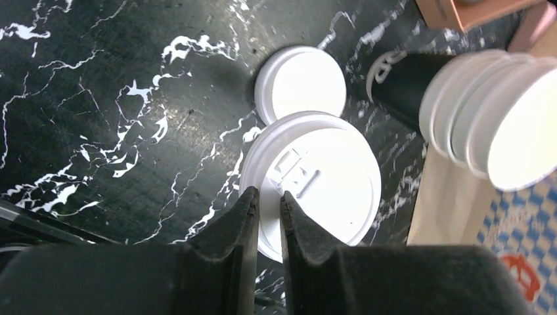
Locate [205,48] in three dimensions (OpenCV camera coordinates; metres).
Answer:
(-0.059, -0.098, 0.247)

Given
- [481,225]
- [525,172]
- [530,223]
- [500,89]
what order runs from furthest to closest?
[481,225], [530,223], [525,172], [500,89]

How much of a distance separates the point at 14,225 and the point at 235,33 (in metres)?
0.275

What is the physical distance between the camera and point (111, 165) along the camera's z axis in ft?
0.878

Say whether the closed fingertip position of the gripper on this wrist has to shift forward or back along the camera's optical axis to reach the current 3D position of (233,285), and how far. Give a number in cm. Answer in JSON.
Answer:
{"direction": "back", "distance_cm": 9.4}

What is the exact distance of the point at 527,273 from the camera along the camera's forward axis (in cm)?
28.9

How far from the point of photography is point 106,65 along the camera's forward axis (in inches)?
9.04

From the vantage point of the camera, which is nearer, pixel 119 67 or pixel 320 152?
pixel 320 152

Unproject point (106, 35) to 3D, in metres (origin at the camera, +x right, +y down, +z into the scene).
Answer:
(-0.131, -0.098, 0.221)

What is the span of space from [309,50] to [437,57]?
110 mm

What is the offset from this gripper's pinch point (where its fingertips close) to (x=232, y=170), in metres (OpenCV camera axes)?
(-0.042, -0.007, 0.161)

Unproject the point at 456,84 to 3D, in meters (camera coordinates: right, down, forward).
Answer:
(0.131, -0.055, 0.202)

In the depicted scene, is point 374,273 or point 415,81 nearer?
point 374,273

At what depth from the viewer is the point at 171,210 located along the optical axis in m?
0.309

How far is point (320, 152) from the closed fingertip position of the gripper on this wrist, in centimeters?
3.6

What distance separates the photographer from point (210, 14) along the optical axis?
23.6 centimetres

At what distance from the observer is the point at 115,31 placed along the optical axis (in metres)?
0.221

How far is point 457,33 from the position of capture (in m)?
0.321

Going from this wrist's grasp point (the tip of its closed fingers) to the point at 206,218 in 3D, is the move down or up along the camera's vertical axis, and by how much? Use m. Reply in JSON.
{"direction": "down", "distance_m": 0.049}

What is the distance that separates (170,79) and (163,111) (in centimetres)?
3.0

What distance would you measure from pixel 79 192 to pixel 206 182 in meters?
0.120

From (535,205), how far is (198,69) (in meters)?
0.346

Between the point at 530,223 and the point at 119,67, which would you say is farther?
the point at 530,223

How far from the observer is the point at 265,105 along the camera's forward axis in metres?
0.270

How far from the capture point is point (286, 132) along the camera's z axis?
0.494 ft

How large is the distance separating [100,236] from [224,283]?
0.308m

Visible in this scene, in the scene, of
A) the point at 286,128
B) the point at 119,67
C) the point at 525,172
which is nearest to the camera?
the point at 286,128
